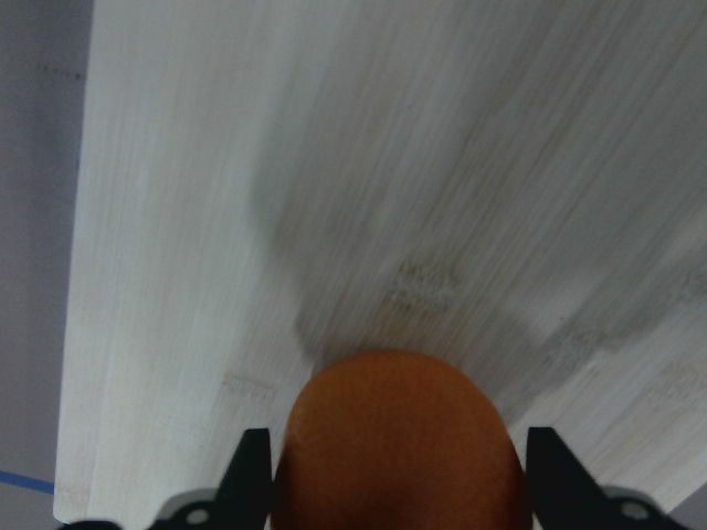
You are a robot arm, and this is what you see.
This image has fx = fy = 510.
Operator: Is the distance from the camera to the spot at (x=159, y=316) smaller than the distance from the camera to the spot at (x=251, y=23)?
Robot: No
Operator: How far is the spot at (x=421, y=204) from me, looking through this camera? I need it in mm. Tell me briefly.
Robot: Maybe 135 mm.
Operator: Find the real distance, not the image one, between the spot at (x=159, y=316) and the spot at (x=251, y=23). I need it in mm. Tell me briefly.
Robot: Straight line: 92 mm.
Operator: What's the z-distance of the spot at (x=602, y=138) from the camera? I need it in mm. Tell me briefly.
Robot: Estimated at 124 mm.
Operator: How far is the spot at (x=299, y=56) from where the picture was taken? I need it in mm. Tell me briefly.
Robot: 116 mm, roughly.
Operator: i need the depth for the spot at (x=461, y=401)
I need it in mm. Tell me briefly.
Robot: 140 mm or so.
